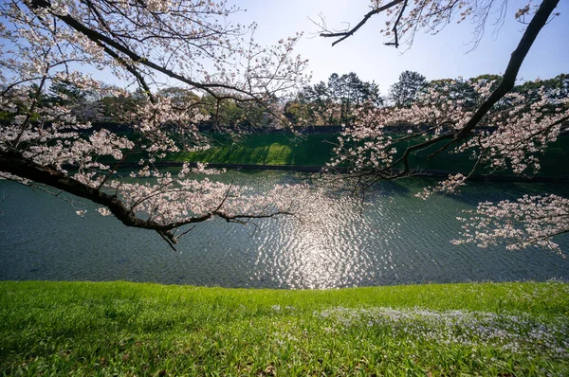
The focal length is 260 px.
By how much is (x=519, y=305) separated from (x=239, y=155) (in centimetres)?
3970

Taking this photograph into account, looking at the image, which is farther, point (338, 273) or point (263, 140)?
point (263, 140)

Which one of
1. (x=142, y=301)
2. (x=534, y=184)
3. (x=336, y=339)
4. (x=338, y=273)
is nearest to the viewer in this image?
(x=336, y=339)

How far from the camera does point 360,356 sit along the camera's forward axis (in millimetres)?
3193

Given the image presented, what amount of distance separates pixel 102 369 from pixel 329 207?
2027cm

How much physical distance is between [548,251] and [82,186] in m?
22.2

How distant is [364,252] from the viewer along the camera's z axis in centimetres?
1567

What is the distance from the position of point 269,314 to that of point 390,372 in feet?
13.0

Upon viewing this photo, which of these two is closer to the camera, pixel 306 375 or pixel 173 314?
pixel 306 375

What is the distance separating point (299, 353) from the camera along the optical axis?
3.27m

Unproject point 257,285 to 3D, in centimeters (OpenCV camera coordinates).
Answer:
(-130, 469, 1237)

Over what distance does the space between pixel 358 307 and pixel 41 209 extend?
2522 centimetres

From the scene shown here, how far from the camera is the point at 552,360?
124 inches

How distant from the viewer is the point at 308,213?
38.6 feet

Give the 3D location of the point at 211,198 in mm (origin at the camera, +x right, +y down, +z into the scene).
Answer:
(-2762, 379, 9758)

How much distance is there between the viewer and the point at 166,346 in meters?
3.36

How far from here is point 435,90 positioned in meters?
11.0

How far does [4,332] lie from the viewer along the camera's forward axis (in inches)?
156

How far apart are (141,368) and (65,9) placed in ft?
15.9

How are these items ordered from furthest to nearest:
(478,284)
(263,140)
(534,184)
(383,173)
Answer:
(263,140), (534,184), (478,284), (383,173)

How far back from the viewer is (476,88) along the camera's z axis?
8.93m

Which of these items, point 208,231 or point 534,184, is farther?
point 534,184

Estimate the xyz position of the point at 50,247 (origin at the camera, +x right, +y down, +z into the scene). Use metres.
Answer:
(-13.55, 3.44, 14.86)
